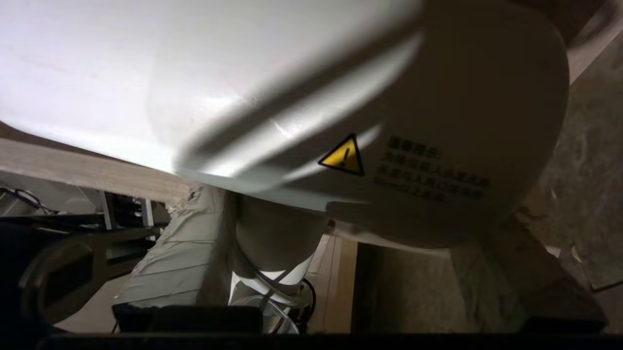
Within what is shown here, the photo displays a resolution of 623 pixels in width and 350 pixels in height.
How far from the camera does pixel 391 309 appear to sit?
2.351 feet

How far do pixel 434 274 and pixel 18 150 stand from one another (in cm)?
58.8

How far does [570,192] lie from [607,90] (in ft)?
0.324

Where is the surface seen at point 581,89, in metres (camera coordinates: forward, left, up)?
(0.313, -0.277, 0.089)

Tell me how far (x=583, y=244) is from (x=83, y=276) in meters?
0.610

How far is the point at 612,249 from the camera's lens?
0.811 ft

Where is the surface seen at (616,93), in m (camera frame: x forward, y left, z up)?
(0.272, -0.272, 0.073)

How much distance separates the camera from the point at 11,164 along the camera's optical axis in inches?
8.23

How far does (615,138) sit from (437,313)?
0.378 meters

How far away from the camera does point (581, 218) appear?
0.281 metres

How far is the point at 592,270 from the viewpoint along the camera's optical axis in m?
0.259

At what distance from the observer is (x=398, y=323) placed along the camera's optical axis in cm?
66.2

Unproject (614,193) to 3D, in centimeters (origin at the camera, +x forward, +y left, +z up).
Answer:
(25.4, -25.4, -1.4)

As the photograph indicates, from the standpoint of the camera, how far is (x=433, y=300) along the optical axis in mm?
548

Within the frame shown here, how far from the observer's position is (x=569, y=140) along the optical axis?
1.035 ft

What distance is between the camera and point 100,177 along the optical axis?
0.611 feet
